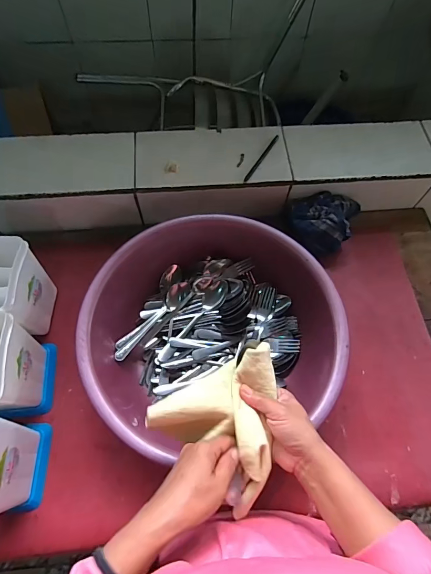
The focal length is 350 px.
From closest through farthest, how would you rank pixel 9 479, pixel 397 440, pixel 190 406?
pixel 190 406, pixel 9 479, pixel 397 440

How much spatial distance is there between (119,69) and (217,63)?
40.6 cm

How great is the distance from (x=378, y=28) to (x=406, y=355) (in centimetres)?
127.0

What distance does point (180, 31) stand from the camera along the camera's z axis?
4.391 feet

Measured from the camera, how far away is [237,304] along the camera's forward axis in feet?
2.073

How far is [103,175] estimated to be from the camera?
675 millimetres

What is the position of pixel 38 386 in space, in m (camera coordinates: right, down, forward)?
(-0.294, 0.166, 0.578)

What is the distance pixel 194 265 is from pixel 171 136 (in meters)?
0.275

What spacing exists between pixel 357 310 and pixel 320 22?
1.244m

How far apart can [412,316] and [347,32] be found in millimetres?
1214

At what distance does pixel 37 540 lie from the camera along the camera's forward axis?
504 mm

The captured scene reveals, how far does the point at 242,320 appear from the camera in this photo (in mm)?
609

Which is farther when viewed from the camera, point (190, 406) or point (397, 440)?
point (397, 440)

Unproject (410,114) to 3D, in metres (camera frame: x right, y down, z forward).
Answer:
(0.810, -0.718, 1.450)

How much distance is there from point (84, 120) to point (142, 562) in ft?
5.465

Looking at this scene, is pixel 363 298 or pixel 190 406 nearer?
pixel 190 406

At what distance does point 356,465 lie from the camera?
556mm

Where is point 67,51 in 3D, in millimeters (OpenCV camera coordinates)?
(-587, -933, 1381)

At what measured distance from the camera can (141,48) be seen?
4.572 feet

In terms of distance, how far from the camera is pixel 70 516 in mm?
507

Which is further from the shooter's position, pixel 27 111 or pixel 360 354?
pixel 27 111

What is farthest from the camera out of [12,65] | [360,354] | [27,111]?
[12,65]

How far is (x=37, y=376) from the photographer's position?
584 mm
